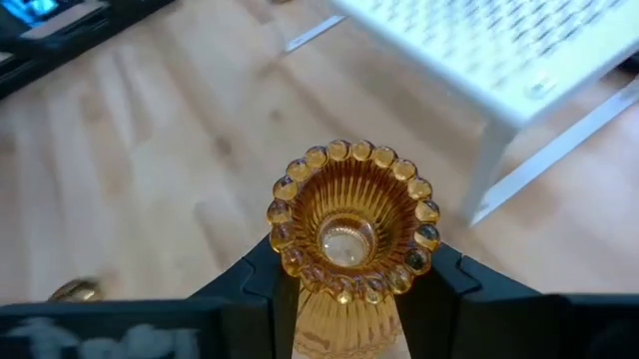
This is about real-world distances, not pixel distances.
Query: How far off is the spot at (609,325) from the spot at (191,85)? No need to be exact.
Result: About 465 mm.
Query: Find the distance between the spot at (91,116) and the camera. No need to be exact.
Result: About 442 mm.
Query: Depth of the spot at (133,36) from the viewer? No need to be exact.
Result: About 527 mm.
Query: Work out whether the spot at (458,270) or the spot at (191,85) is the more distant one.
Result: The spot at (191,85).
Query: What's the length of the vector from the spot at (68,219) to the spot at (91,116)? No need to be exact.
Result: About 162 mm.
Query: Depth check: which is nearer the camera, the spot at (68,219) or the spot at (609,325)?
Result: The spot at (609,325).
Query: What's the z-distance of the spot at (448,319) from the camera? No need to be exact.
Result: About 63 mm.
